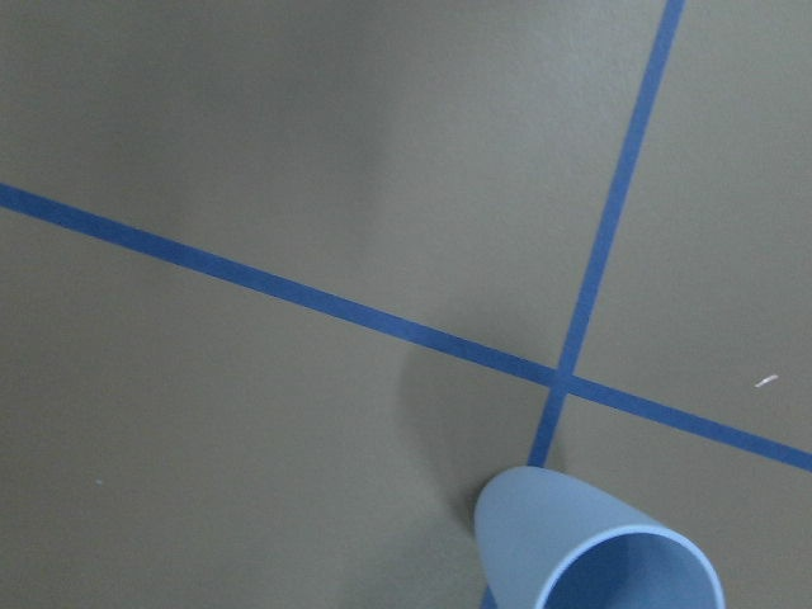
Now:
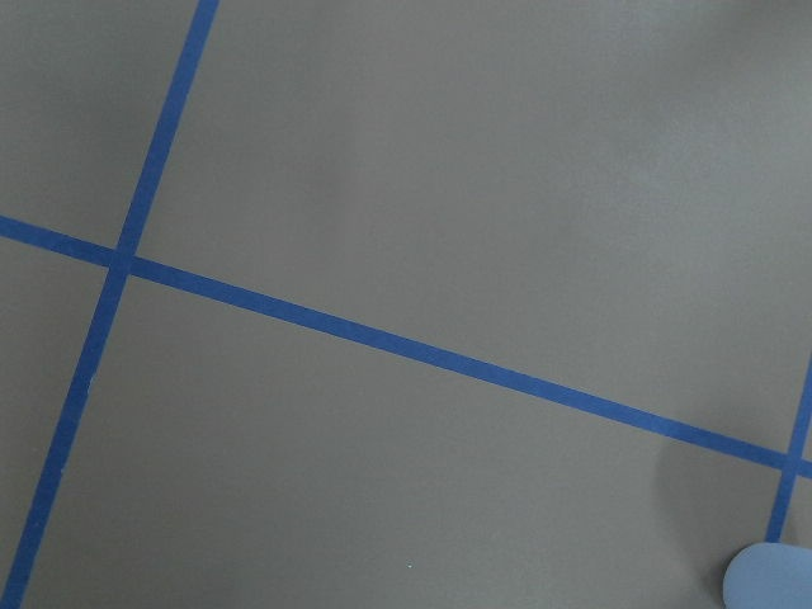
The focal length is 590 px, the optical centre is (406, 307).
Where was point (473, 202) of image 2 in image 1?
[178, 54]
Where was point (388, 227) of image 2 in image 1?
[66, 80]
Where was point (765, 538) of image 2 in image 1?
[527, 461]
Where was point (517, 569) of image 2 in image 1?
[226, 489]
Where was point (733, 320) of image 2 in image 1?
[499, 213]
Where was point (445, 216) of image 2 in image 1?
[141, 69]
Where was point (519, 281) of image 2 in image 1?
[235, 153]
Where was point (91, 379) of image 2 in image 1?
out of view
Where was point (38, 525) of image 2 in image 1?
out of view
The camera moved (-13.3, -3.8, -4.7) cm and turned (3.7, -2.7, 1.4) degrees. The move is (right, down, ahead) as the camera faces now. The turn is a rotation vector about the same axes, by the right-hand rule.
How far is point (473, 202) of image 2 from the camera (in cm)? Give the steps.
Same point in image 1: (178, 54)
Lens distortion: small
Without the rotation = (178, 54) rotated by (-3.7, 2.7, -1.4) degrees = (209, 107)
Shift in x = 209 - 473 = -264 px
Pixels from centre = 209 - 406 = -197 px
Depth = (focal length * move right - pixels from centre * move ahead) / shift = (590 * (-13.3) - (-197) * (-4.7)) / (-264) = (-7847 - 925.9) / (-264) = -8772.9 / (-264) = 33.2 cm
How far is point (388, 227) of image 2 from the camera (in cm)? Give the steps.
Same point in image 1: (66, 80)
Lens distortion: small
Without the rotation = (66, 80) rotated by (-3.7, 2.7, -1.4) degrees = (104, 135)
Shift in x = 104 - 388 = -284 px
Pixels from centre = 104 - 406 = -302 px
Depth = (focal length * move right - pixels from centre * move ahead) / shift = (590 * (-13.3) - (-302) * (-4.7)) / (-284) = (-7847 - 1419.4) / (-284) = -9266.4 / (-284) = 32.6 cm
